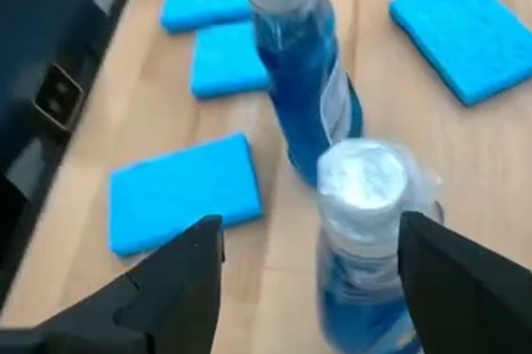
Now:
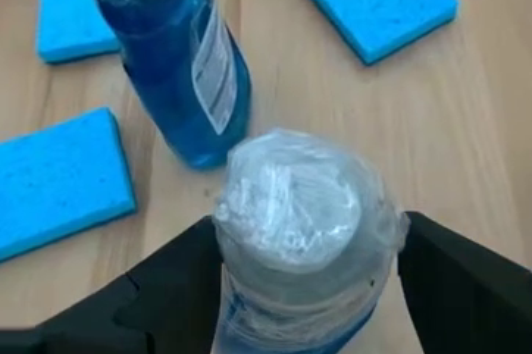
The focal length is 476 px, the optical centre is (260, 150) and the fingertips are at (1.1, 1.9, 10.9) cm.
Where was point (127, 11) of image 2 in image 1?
[280, 56]
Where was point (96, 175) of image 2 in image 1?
[231, 185]
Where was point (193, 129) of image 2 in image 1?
[317, 151]
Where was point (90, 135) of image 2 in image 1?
[229, 154]
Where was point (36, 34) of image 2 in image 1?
[190, 75]
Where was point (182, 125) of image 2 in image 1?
[310, 146]
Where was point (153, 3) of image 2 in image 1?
[298, 51]
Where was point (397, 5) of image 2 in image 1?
[496, 55]
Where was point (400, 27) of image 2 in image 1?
[498, 74]
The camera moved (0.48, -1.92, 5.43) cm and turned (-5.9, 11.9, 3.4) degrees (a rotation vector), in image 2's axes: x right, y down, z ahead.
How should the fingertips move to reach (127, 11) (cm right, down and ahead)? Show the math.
Same point in image 1: (280, 56)
Lens distortion: small
Without the rotation = (280, 56) rotated by (5.9, -11.9, -3.4) degrees = (172, 4)
Shift in x = 172 - 127 = 45 px
Pixels from centre = 172 - 260 = -88 px
Depth = (focal length · move right - pixels from centre · move ahead) / shift = (476 · 0.48 - (-88) · 5.43) / 45 = (228.48 - (-477.84)) / 45 = 706.32 / 45 = 15.7 cm
Right of the camera = (x - centre x) · depth / focal length = (127 - 260) · 15.7 / 476 = -4.4 cm
Down from the camera = (y - centre y) · depth / focal length = (11 - 150) · 15.7 / 476 = -4.6 cm
Offset = (right, down, depth) - fingertips = (-4.4, -4.6, 15.7) - (1.1, 1.9, 10.9) = (-5.5, -6.5, 4.8) cm
Between the fingers? no
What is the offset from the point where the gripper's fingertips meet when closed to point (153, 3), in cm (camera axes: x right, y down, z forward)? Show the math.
Same point in image 1: (298, 51)
Lens distortion: small
Without the rotation = (298, 51) rotated by (5.9, -11.9, -3.4) degrees = (191, -2)
Shift in x = 191 - 153 = 38 px
Pixels from centre = 191 - 260 = -69 px
Depth = (focal length · move right - pixels from centre · move ahead) / shift = (476 · 0.48 - (-69) · 5.43) / 38 = (228.48 - (-374.67)) / 38 = 603.15 / 38 = 15.9 cm
Right of the camera = (x - centre x) · depth / focal length = (153 - 260) · 15.9 / 476 = -3.6 cm
Down from the camera = (y - centre y) · depth / focal length = (3 - 150) · 15.9 / 476 = -4.9 cm
Offset = (right, down, depth) - fingertips = (-3.6, -4.9, 15.9) - (1.1, 1.9, 10.9) = (-4.7, -6.8, 5.0) cm
Between the fingers? no
